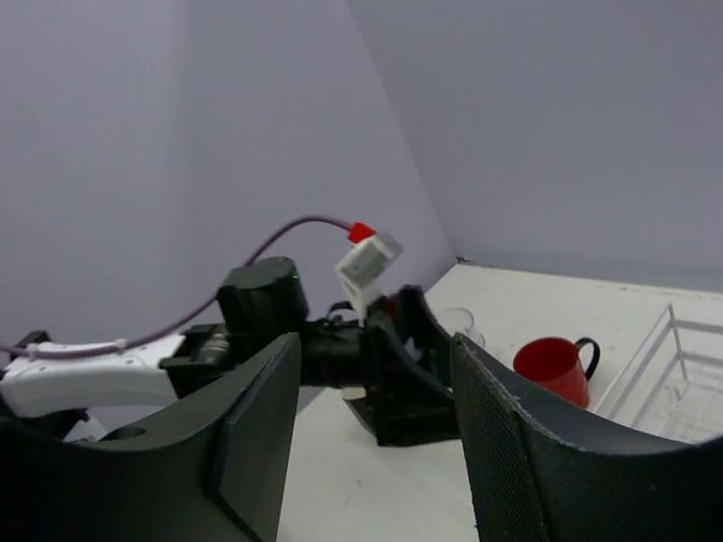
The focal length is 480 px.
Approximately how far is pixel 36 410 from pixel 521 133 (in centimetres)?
80.5

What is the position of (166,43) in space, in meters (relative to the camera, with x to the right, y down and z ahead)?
(-0.326, -0.381, 0.800)

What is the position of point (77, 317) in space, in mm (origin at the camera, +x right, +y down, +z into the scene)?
(-452, 74, 763)

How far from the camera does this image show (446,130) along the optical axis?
974 mm

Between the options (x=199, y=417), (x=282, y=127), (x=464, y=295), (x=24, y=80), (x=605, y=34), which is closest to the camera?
(x=199, y=417)

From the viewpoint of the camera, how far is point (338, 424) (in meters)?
0.87

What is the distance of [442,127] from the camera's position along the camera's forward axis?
3.210ft

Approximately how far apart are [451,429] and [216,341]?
0.755ft

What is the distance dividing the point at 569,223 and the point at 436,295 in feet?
1.10

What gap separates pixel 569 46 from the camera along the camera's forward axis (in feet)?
2.25

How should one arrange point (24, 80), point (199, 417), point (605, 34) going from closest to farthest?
1. point (199, 417)
2. point (605, 34)
3. point (24, 80)

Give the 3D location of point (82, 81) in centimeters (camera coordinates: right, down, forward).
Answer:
(-43.0, -29.3, 73.9)

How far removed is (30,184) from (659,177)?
94.4 cm

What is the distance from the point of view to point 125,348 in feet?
1.54

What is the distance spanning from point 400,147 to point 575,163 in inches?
16.46

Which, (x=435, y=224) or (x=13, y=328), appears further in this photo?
(x=435, y=224)

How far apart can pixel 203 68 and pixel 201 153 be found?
148 mm

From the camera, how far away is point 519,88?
2.584 feet

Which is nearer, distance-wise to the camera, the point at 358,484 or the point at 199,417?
the point at 199,417

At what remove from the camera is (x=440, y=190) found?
1105mm

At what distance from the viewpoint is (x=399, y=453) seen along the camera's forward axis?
29.13 inches

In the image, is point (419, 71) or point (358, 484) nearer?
point (358, 484)

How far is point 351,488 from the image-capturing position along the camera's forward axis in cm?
72.9
